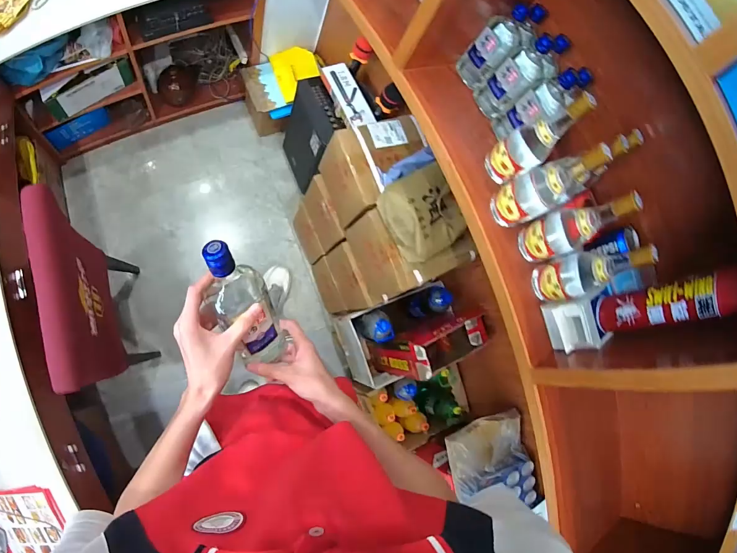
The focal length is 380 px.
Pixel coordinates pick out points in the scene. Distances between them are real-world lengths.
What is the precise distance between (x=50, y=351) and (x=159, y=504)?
0.43 meters

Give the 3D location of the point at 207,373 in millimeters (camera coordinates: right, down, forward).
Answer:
(-179, 114, 396)

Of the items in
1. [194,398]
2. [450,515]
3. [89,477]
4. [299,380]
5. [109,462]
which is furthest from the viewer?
[109,462]

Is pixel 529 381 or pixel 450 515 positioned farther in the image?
pixel 529 381

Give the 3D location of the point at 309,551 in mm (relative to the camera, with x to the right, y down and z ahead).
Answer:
(-27, 192, 212)

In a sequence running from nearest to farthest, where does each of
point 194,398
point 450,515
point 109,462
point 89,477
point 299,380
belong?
1. point 450,515
2. point 194,398
3. point 299,380
4. point 89,477
5. point 109,462

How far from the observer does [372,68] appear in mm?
1219

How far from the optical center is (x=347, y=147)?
3.126 ft

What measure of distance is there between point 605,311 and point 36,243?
1.05 m

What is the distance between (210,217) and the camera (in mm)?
1478

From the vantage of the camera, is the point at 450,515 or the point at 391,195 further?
the point at 391,195

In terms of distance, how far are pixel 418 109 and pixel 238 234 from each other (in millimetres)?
1084

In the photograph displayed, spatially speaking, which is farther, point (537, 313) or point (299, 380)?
point (537, 313)

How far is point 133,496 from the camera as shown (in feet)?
1.17

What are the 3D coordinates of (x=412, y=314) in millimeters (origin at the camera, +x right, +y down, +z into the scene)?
(157, 133, 1344)

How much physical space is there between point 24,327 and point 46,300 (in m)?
0.28

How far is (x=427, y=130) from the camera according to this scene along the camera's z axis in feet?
2.24

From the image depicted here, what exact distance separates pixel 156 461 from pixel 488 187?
706mm

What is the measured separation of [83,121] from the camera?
116.7cm

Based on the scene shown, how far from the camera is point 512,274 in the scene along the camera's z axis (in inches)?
26.92

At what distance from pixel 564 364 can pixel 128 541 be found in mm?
745

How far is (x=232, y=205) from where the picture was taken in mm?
1525

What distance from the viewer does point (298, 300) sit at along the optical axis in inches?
60.68
